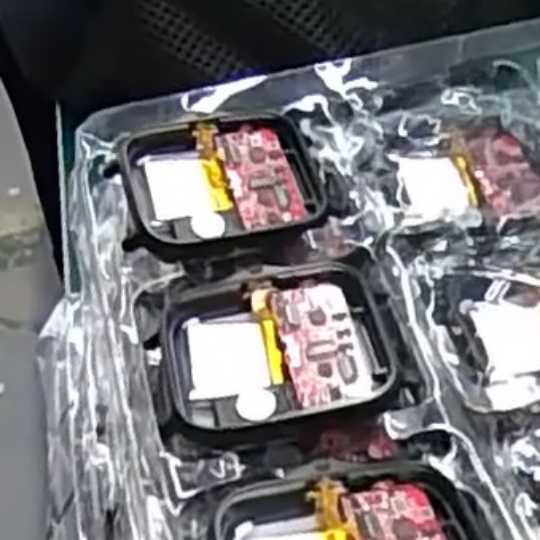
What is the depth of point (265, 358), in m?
0.199
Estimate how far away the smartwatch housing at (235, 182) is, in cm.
23.7
